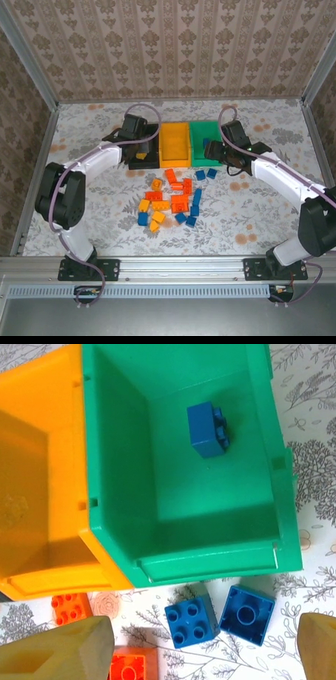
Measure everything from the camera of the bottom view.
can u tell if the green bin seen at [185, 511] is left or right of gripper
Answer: From what I can see, left.
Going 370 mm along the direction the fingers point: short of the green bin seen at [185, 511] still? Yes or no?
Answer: no
